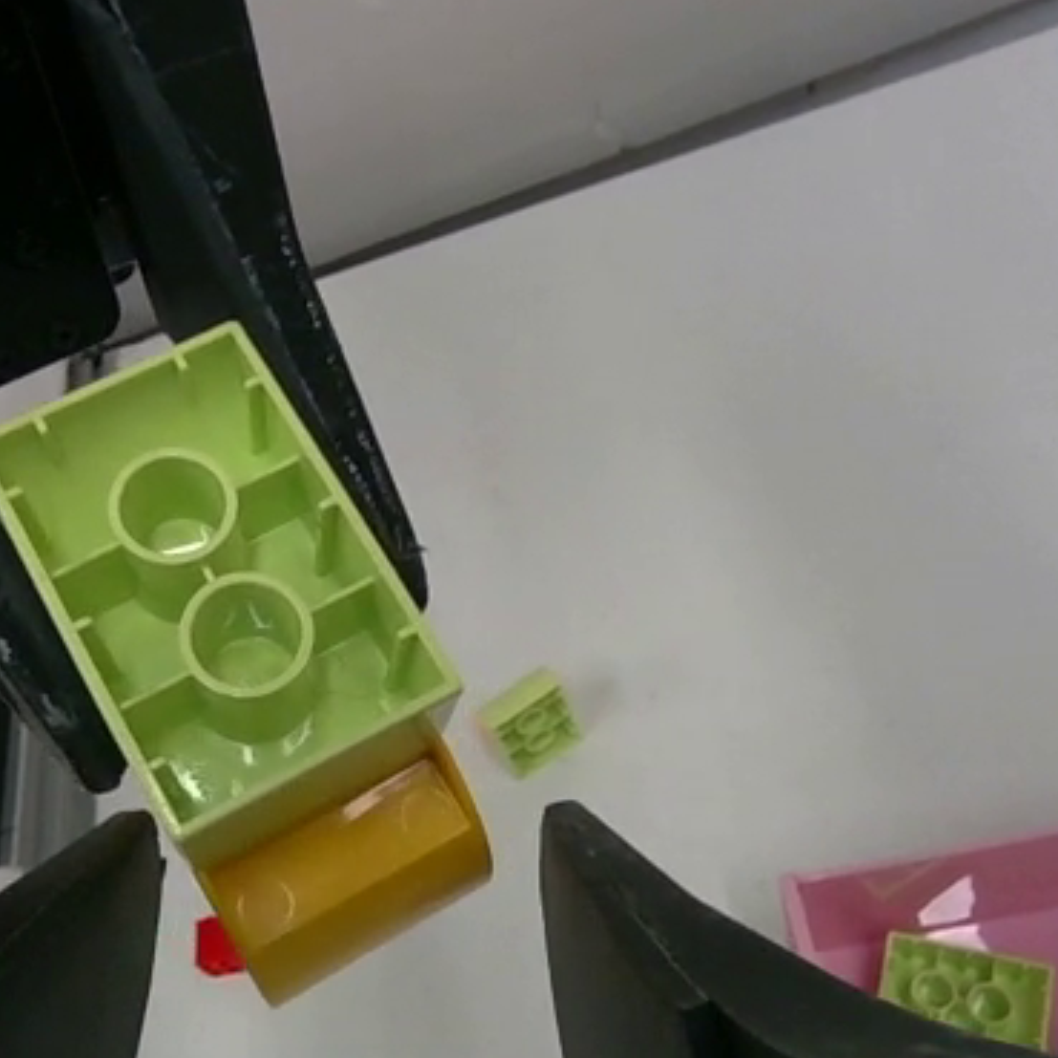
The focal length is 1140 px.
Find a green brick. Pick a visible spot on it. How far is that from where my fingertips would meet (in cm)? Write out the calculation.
Where the fingertips would meet: at (350, 831), depth ≈ 14.9 cm
Green brick: at (259, 660), depth ≈ 12.0 cm
Forward = object depth − fingertip depth = 12.0 − 14.9 = -2.9 cm
Right of the fingertips ≈ -0.9 cm
Down from the fingertips ≈ -2.2 cm
Total distance = √(forward² + right² + down²) = √((-2.9)² + (-0.9)² + (-2.2)²) = 3.7 cm
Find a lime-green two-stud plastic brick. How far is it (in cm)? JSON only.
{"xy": [987, 993], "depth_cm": 34.8}
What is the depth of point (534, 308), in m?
0.598
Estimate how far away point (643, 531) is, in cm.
50.3
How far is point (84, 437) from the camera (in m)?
0.121
